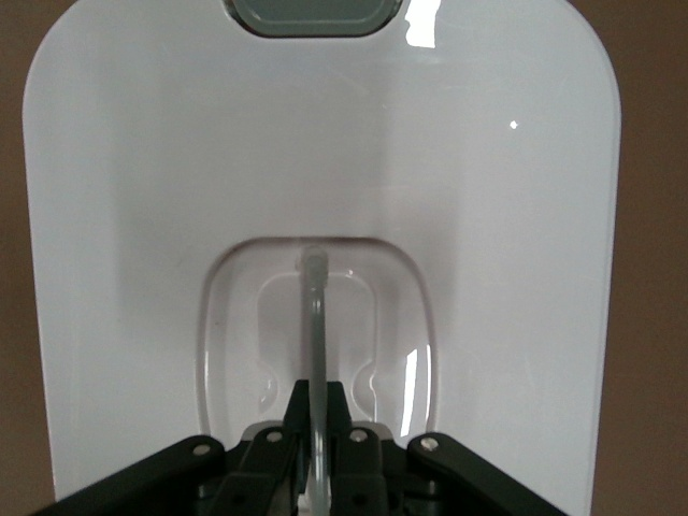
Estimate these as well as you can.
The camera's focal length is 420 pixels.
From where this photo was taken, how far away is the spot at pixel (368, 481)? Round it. about 0.09 m
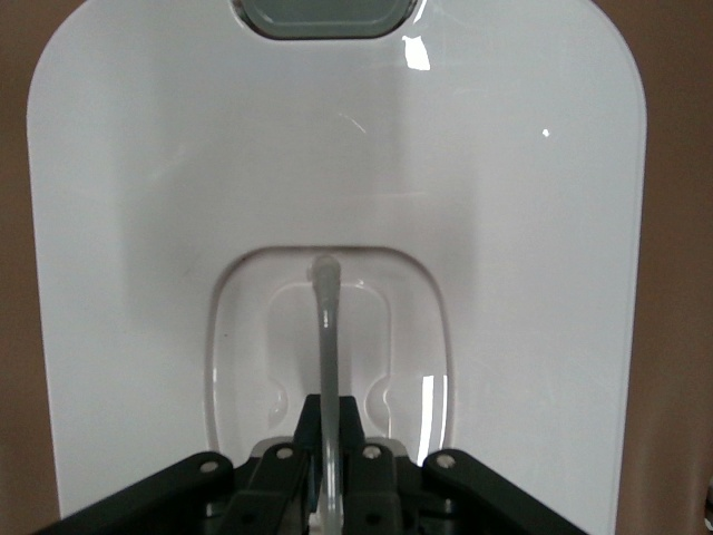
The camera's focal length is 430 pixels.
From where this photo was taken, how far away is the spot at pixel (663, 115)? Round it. about 0.18 m
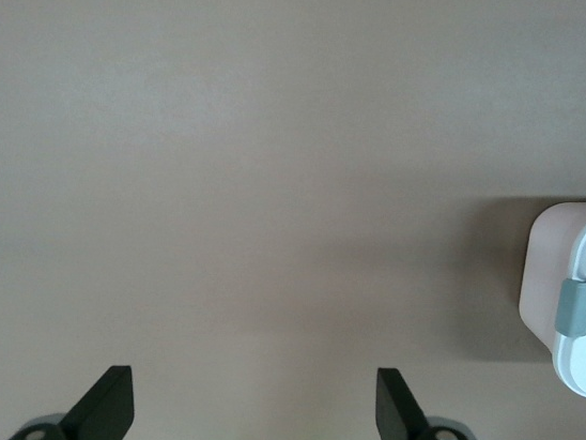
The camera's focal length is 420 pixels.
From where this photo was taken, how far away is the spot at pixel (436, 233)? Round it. about 0.61 m
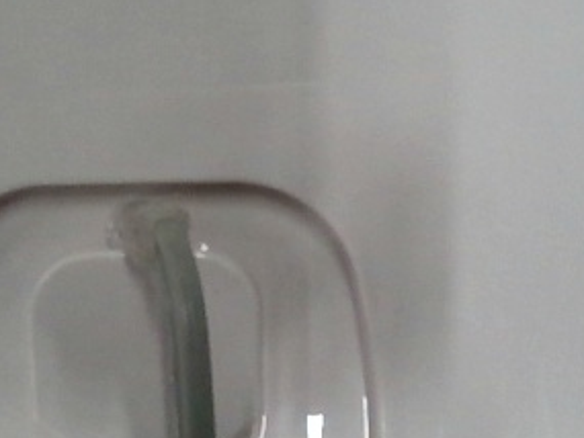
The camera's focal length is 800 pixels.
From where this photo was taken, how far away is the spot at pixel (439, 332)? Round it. about 0.18 m
